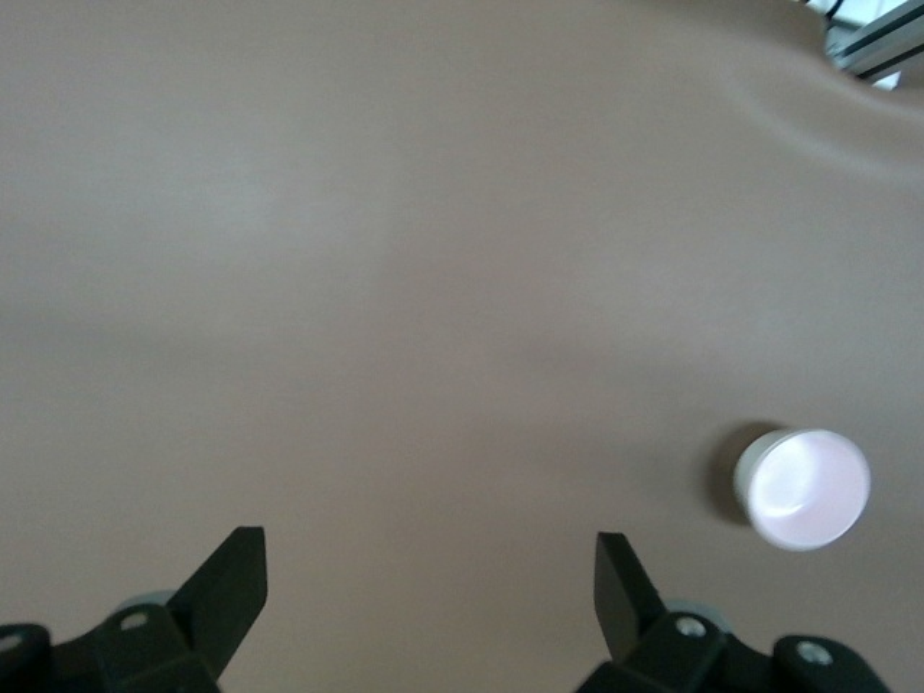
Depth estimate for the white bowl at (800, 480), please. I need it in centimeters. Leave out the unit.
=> 56.6
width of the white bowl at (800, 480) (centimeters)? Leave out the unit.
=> 13.1
